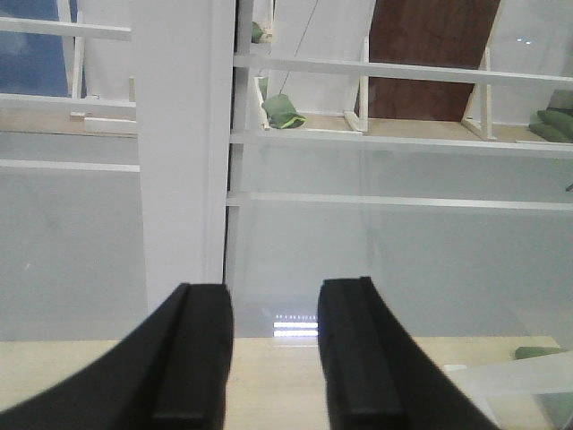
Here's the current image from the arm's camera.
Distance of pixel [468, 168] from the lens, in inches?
About 16.9 in.
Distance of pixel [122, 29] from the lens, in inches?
About 16.1 in.
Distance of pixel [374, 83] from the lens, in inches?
About 15.6 in.
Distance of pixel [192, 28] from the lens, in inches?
About 13.2 in.
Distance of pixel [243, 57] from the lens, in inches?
About 14.2 in.
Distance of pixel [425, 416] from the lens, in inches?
About 2.7 in.
